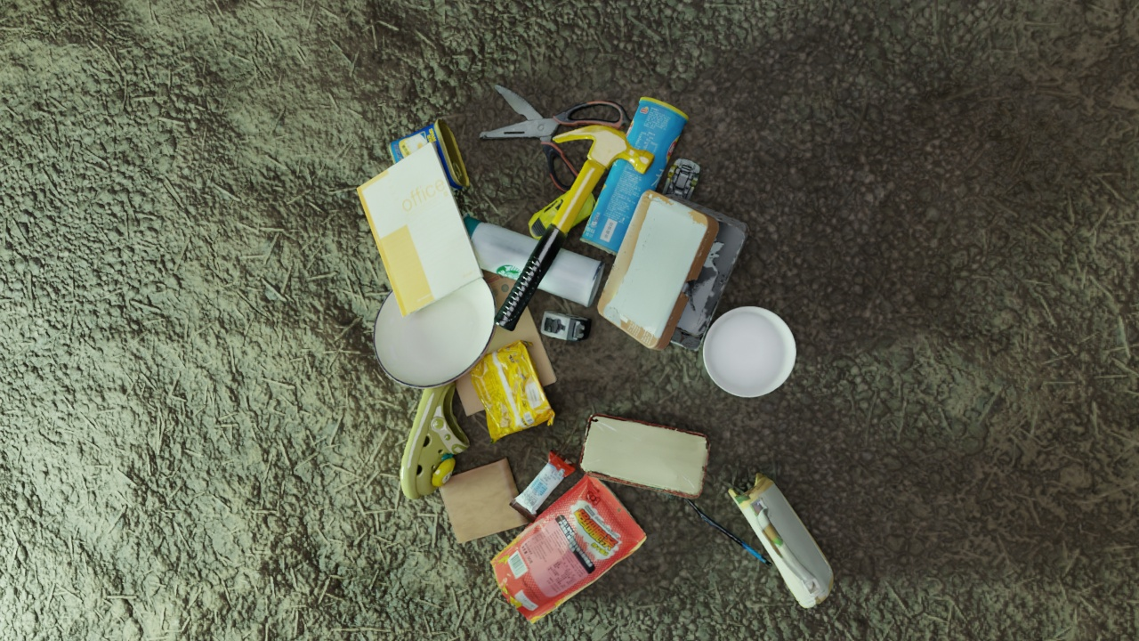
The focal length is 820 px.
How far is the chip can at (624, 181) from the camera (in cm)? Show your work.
Opposite edges: (666, 103), (602, 250)
True size across the view ≈ 21.9 cm
Size in the image = √((666 - 602)² + (250 - 103)²) = 160 px
Distance from the camera = focal length × true size / size in the image = 820 × 21.9 / 160 = 112.2 cm
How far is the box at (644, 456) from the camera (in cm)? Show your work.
Opposite edges: (583, 443), (706, 467)
True size across the view ≈ 17.0 cm
Size in the image = √((706 - 583)² + (467 - 443)²) = 125 px
Distance from the camera = focal length × true size / size in the image = 820 × 17.0 / 125 = 111.5 cm
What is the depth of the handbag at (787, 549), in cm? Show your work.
Opposite edges: (753, 485), (824, 600)
True size across the view ≈ 17.1 cm
Size in the image = √((824 - 753)² + (600 - 485)²) = 135 px
Distance from the camera = focal length × true size / size in the image = 820 × 17.1 / 135 = 103.9 cm
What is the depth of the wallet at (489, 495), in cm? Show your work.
Opposite edges: (447, 514), (518, 490)
True size across the view ≈ 10.8 cm
Size in the image = √((518 - 447)² + (514 - 490)²) = 75 px
Distance from the camera = focal length × true size / size in the image = 820 × 10.8 / 75 = 118.1 cm
